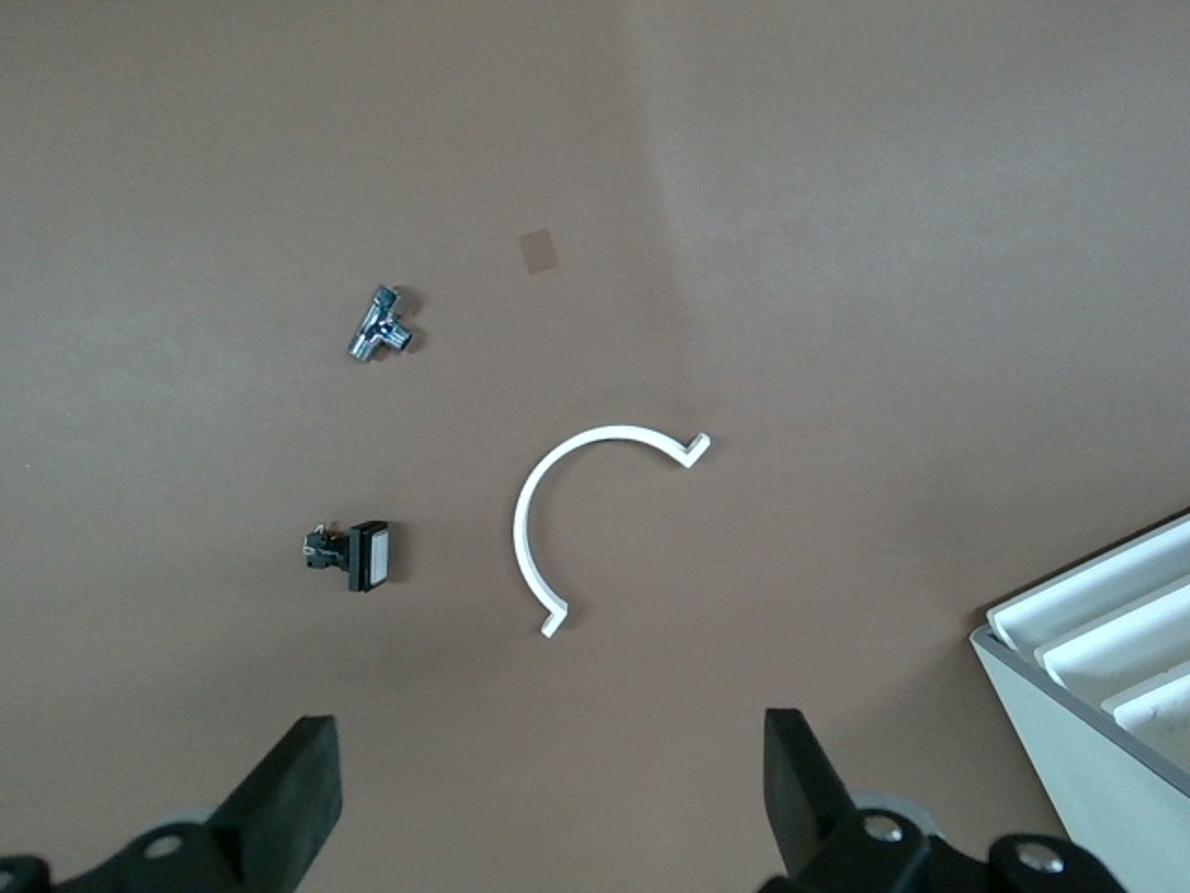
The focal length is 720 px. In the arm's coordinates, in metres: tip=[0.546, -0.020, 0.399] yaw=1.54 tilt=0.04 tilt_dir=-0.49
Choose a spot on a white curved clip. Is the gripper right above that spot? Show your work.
White curved clip: pixel (614, 432)
Spot straight below the gripper: (597, 468)
Offset right in the image: about 0.014 m
Offset up in the image: about 0.028 m
Image right, in the arm's axes = (cos(yaw), sin(yaw)) = (cos(1.54), sin(1.54)) = (0.031, 1.000)
Image up, in the arm's axes = (-sin(yaw), cos(yaw)) = (-1.000, 0.031)
Move = offset right * image right + offset up * image up = 0.014 * (0.031, 1.000) + 0.028 * (-1.000, 0.031) = (-0.028, 0.015) m
Target = tip + move = (0.546, -0.020) + (-0.028, 0.015) = (0.518, -0.005) m
Length of the move = sqrt((-0.028)^2 + 0.015^2) = 0.032 m
Lined up (within 0.02 m)? 0.032 >= 0.02, so no
